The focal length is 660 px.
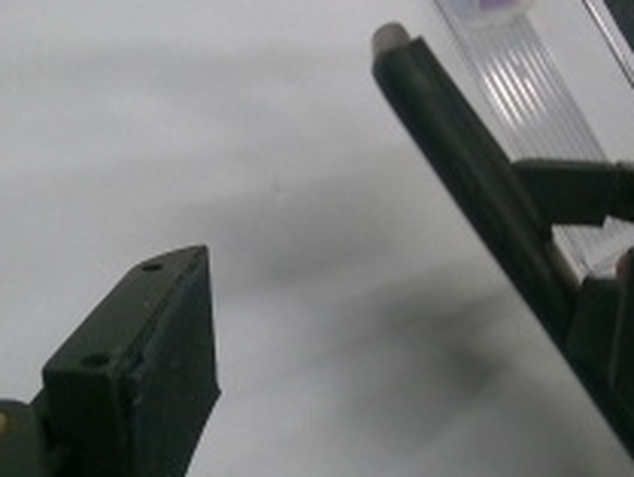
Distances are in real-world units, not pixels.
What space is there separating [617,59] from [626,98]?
3.4 cm

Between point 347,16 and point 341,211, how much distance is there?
0.369 ft

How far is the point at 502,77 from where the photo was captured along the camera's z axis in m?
0.383

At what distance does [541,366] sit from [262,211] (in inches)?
6.06

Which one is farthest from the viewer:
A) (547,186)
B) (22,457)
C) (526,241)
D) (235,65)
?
(235,65)

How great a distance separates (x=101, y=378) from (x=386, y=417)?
0.195 m

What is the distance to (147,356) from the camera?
0.064 m

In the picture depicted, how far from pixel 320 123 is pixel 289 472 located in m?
0.147

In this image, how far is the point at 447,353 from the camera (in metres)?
0.271

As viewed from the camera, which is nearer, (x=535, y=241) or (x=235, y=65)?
(x=535, y=241)

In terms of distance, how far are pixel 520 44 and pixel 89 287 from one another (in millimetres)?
315

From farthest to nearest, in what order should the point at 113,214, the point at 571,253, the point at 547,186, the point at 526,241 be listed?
the point at 571,253 → the point at 547,186 → the point at 113,214 → the point at 526,241

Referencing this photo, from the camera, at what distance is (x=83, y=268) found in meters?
0.202

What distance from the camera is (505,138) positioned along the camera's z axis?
359mm

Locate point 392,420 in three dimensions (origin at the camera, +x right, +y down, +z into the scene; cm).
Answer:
(2.9, 6.8, 24.1)

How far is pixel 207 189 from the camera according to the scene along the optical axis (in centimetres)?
23.9

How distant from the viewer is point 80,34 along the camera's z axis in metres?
0.237

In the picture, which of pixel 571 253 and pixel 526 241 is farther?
pixel 571 253

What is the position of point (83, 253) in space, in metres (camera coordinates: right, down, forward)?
(-0.071, 0.005, 0.204)

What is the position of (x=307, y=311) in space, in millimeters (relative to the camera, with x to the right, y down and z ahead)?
(-3, 27, 241)

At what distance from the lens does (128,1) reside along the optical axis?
25.6 centimetres

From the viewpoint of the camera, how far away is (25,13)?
22.9cm
